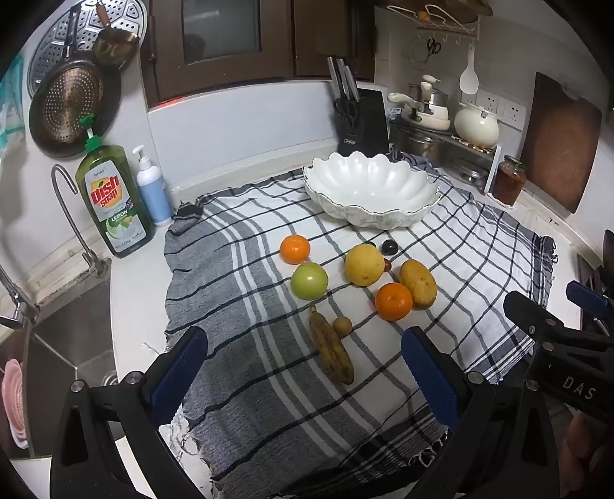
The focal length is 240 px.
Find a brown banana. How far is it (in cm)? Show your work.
Location: (327, 342)
Endpoints: (319, 352), (340, 340)
Apparent size = sqrt((340 - 319)^2 + (352 - 340)^2) = 24 px
Real size ≈ 2.6 cm
Depth = focal length * real size / apparent size = 240 * 2.6 / 24 = 26.0 cm
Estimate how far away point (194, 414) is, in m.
0.198
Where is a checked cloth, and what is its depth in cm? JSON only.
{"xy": [267, 416], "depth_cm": 20.4}
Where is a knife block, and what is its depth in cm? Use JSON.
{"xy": [369, 137], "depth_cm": 59.6}
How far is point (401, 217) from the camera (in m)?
0.354
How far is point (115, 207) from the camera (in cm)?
32.7
